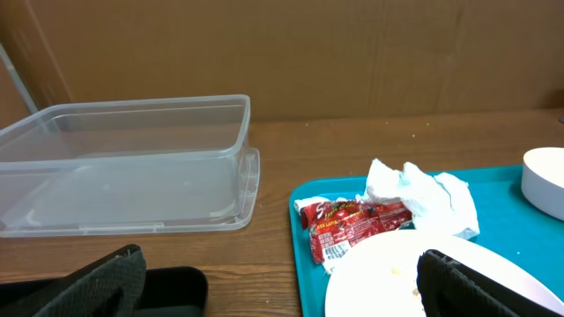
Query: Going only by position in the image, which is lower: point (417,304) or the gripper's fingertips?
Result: point (417,304)
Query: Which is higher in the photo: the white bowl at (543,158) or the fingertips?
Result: the white bowl at (543,158)
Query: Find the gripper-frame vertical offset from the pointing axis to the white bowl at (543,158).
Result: down: 3.6 inches
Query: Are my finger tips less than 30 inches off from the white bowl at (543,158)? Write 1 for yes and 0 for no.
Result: 1
